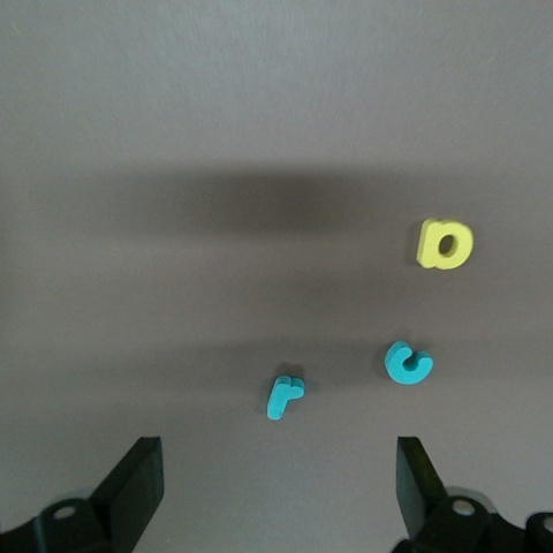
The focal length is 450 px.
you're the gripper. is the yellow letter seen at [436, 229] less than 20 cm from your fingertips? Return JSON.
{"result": true}
